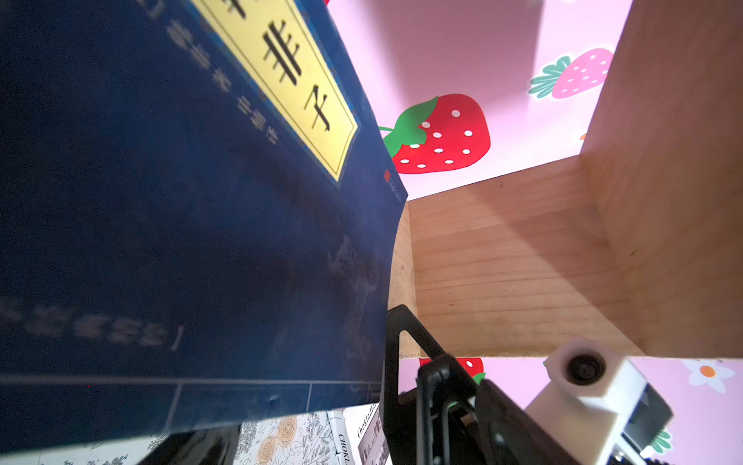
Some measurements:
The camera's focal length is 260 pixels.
Q1. What is the up/down distance the TCP must travel in the tool frame to align with the yellow label located at (261, 30)?
A1. You need 4.2 inches up.

Q2. camera to the yellow label located at (261, 30) distance pls
A2. Its depth is about 3.3 inches.

Q3. What direction, left or right, puts the gripper in line with the yellow label located at (261, 30)?
A3. Left, I think.

